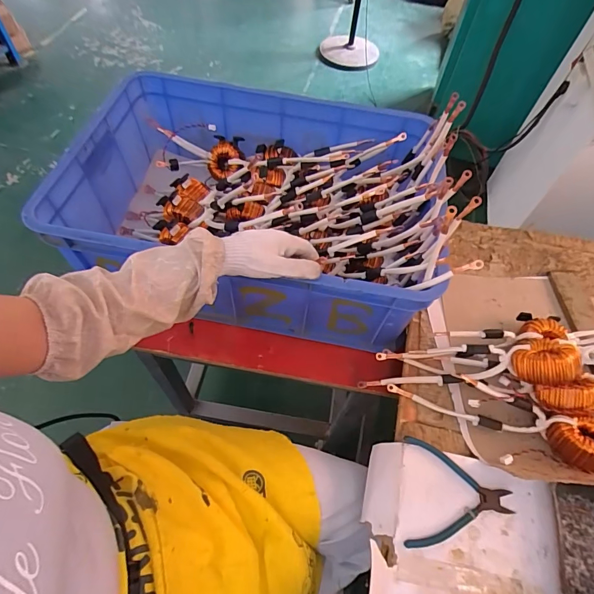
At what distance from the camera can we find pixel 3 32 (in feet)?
6.756

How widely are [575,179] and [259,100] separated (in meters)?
0.965

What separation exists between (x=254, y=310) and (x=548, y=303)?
0.518m

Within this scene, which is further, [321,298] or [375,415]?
[375,415]

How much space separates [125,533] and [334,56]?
8.733 ft

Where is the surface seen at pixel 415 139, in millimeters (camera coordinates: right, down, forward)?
(225, -300, 725)

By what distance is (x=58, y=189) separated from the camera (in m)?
0.576

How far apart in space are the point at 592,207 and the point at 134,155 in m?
1.300

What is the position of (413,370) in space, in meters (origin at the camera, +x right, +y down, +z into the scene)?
(0.186, 0.117, 0.608)

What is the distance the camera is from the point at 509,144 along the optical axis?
138.8 centimetres

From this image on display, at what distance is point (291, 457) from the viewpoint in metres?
0.532

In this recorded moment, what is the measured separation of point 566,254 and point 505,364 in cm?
31.5

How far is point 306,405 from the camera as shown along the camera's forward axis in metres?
1.290

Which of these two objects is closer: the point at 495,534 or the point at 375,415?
the point at 495,534

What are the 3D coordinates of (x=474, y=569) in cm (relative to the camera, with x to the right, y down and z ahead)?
(20.8, 32.0, 44.7)

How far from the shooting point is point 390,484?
1.628 ft

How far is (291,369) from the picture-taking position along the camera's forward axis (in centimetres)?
64.5

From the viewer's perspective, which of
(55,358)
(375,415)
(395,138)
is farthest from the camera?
(375,415)

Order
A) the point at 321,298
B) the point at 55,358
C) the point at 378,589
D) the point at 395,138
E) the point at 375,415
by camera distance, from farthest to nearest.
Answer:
the point at 375,415 > the point at 395,138 > the point at 321,298 > the point at 378,589 > the point at 55,358

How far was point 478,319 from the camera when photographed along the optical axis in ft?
2.199

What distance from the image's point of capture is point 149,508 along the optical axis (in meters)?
0.393

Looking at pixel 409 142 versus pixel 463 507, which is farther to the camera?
pixel 409 142

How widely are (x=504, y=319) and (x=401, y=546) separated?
0.410m
